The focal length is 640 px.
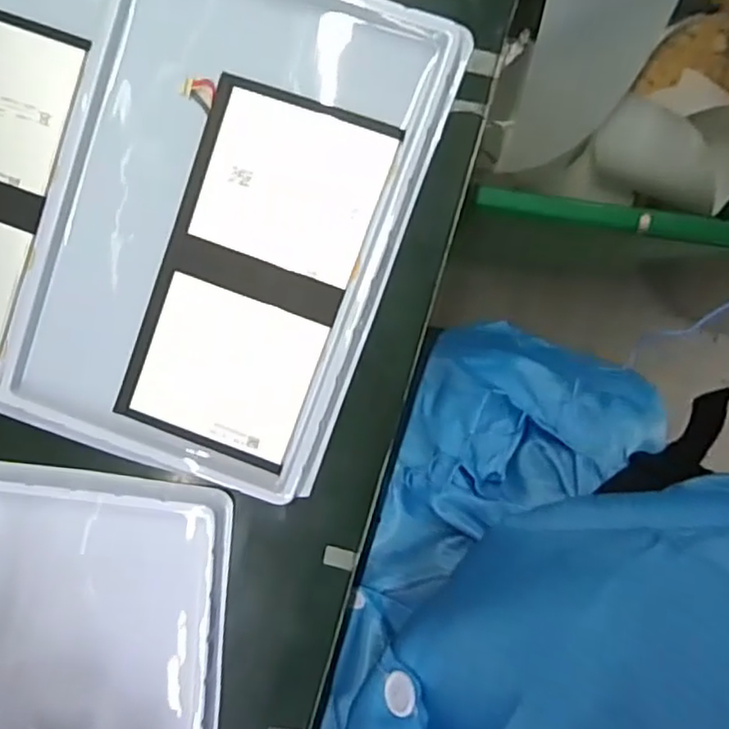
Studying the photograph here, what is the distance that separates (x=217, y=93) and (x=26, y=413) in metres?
0.18

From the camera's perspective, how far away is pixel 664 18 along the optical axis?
1.634ft

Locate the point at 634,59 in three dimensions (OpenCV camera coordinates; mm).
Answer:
(188, -219, 521)

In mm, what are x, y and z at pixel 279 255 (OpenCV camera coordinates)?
(-44, -52, 314)

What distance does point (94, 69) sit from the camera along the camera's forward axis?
11.80 inches

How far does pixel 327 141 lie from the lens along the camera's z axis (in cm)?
30.9

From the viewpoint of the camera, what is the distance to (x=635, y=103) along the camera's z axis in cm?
59.3

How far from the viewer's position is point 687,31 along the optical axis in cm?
66.0

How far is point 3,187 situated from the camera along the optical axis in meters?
0.30

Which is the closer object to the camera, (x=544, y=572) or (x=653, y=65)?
(x=544, y=572)

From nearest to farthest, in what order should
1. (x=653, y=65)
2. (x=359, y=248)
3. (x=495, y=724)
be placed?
1. (x=495, y=724)
2. (x=359, y=248)
3. (x=653, y=65)

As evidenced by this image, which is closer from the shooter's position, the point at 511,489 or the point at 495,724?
the point at 495,724

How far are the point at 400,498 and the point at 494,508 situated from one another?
0.194 feet

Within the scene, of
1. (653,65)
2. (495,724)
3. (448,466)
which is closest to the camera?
(495,724)

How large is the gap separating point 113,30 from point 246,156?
86 millimetres

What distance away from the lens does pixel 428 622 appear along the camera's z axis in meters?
0.31

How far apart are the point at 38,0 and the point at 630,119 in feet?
1.56

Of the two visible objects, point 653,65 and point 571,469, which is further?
point 653,65

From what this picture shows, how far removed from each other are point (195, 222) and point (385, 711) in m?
0.25

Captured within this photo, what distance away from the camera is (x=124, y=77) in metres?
0.30

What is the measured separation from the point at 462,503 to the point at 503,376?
0.273 feet

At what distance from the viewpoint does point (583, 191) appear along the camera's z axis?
0.66 metres

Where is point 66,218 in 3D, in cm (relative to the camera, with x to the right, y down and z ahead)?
(-15.0, -7.2, 30.4)
